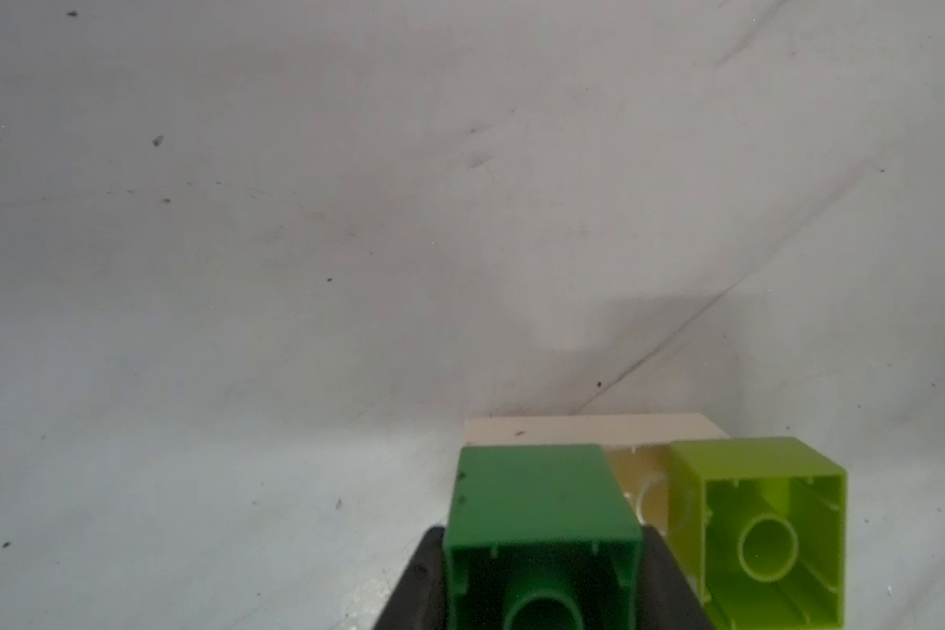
[request] If this photo were flipped top-to-bottom, which side of the lime brick at pixel <763, 534> would the dark green brick at pixel <532, 494> be on: left or right?
[reply] Left
[request] Looking from the camera, on which side of the dark green brick at pixel <532, 494> would you find the lime brick at pixel <763, 534>, right or left?
[reply] Right
